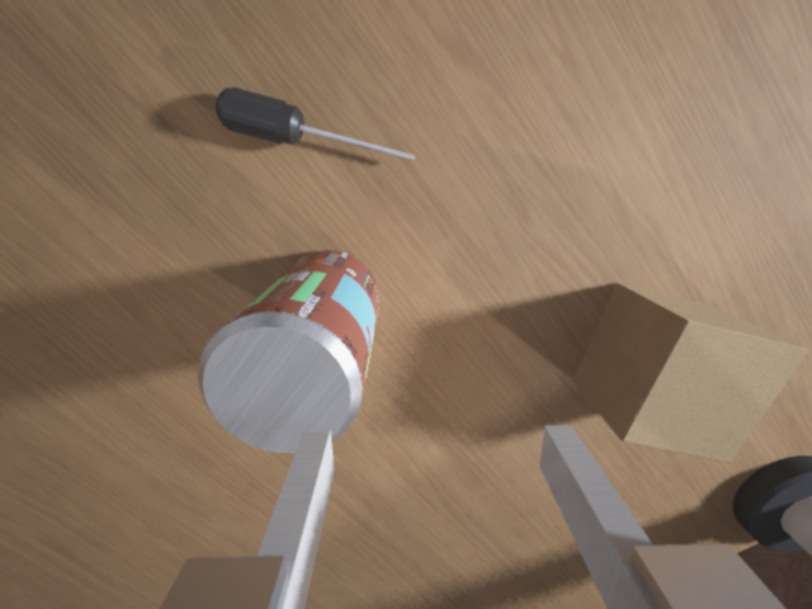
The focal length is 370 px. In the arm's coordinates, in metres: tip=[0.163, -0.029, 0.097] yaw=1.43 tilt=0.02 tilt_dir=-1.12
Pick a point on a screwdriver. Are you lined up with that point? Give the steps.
Screwdriver: at (275, 121)
Going straight down, the gripper lands at: (418, 289)
Offset right in the image ≈ -0.079 m
Offset up in the image ≈ 0.105 m
Image right, in the arm's axes = (cos(yaw), sin(yaw)) = (cos(1.43), sin(1.43)) = (0.140, 0.990)
Image up, in the arm's axes = (-sin(yaw), cos(yaw)) = (-0.990, 0.140)
Move = offset right × image right + offset up × image up = -0.079 × (0.140, 0.990) + 0.105 × (-0.990, 0.140) = (-0.115, -0.064) m
New position = tip + move = (0.163, -0.029) + (-0.115, -0.064) = (0.048, -0.093) m
Length of the move = √((-0.115)² + (-0.064)²) = 0.132 m
Lined up (within 0.02 m)? 0.132 ≥ 0.02, so no
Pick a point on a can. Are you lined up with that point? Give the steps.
Can: at (294, 354)
Going straight down, the gripper lands at: (418, 289)
Offset right in the image ≈ -0.051 m
Offset up in the image ≈ 0.014 m (as if seen from straight overhead; perspective puts the point's pixel below the landing spot)
Image right, in the arm's axes = (cos(yaw), sin(yaw)) = (cos(1.43), sin(1.43)) = (0.140, 0.990)
Image up, in the arm's axes = (-sin(yaw), cos(yaw)) = (-0.990, 0.140)
Move = offset right × image right + offset up × image up = -0.051 × (0.140, 0.990) + 0.014 × (-0.990, 0.140) = (-0.021, -0.049) m
New position = tip + move = (0.163, -0.029) + (-0.021, -0.049) = (0.142, -0.078) m
Length of the move = √((-0.021)² + (-0.049)²) = 0.053 m
Lined up (within 0.02 m)? 0.053 ≥ 0.02, so no
